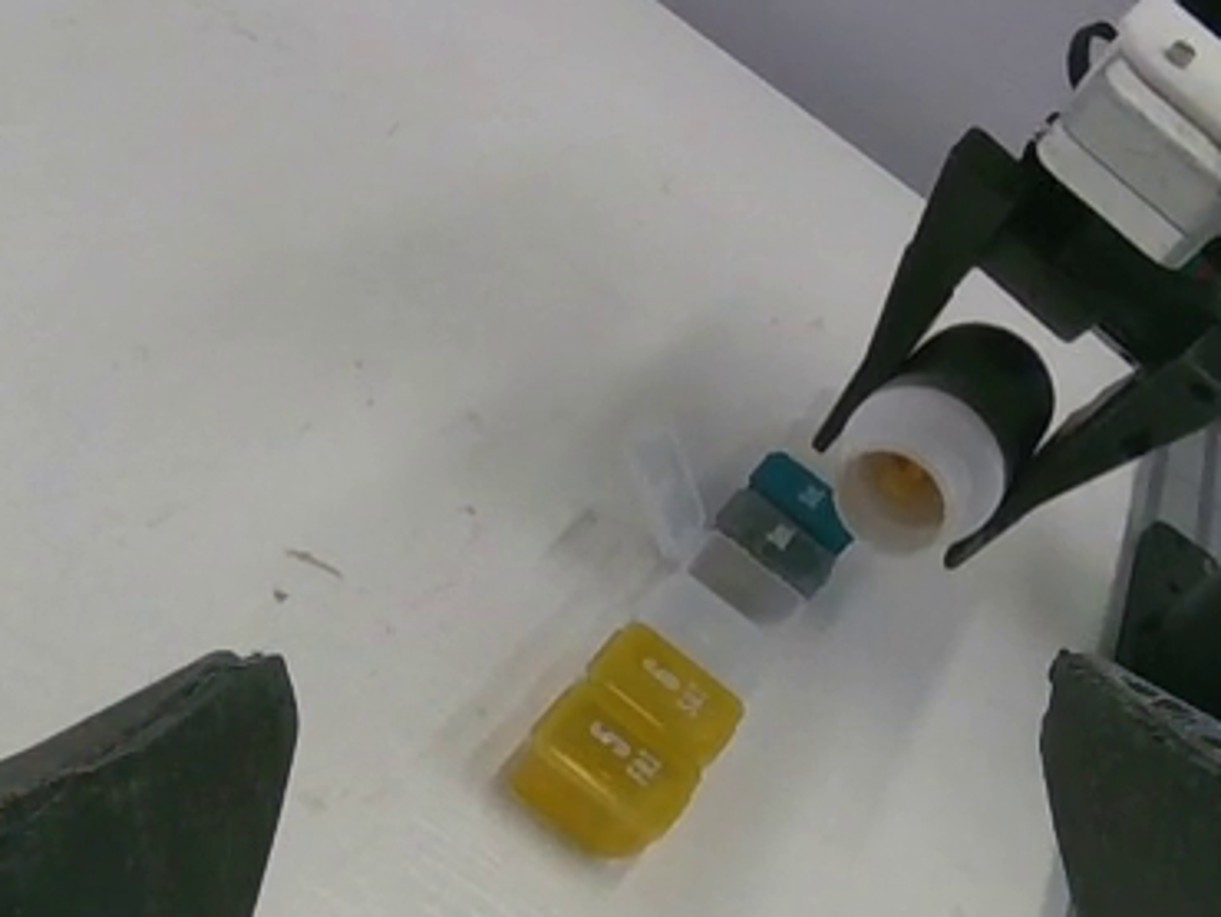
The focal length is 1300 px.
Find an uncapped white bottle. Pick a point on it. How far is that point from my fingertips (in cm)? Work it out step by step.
Where the fingertips would meet: pixel (659, 684), depth: about 14.9 cm
Uncapped white bottle: pixel (938, 437), depth: about 36.2 cm
Forward = object depth - fingertip depth = 36.2 - 14.9 = 21.3 cm
Right of the fingertips: about 7.8 cm
Down from the fingertips: about -4.3 cm
Total distance = sqrt(forward^2 + right^2 + down^2) = sqrt(21.3^2 + 7.8^2 + (-4.3)^2) = 23.1 cm
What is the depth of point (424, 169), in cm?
49.9
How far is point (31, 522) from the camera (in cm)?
31.4
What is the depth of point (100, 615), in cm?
30.6
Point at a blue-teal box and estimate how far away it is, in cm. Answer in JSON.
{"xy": [803, 496], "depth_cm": 43.4}
